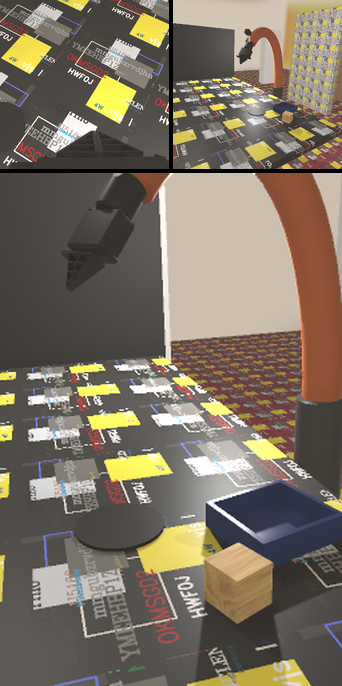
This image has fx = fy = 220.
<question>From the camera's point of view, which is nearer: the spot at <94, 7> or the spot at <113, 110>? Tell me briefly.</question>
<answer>The spot at <113, 110> is closest.</answer>
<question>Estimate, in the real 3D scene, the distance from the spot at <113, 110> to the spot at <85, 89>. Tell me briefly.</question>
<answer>Best guess: 7.3 cm.</answer>
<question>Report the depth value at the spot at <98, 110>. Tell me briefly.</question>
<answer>Looks like 43.7 cm.</answer>
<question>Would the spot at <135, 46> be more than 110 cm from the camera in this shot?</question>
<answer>Nope.</answer>
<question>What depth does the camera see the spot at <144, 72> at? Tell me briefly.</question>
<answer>Its depth is about 48.2 cm.</answer>
